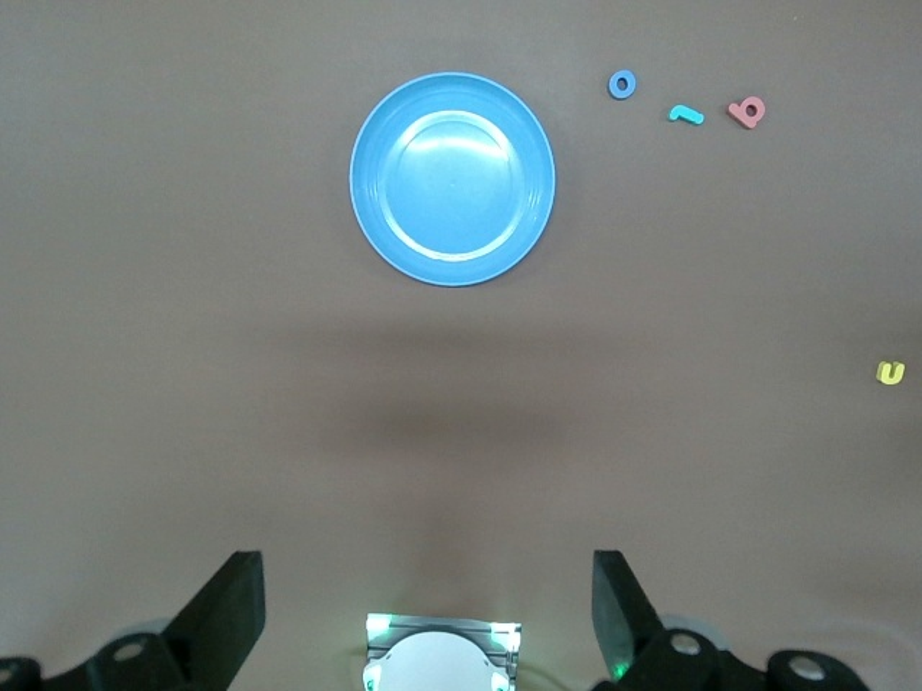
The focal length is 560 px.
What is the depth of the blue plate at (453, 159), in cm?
52.5
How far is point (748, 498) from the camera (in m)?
0.653
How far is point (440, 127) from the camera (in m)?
0.539
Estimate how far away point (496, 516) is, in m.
0.662
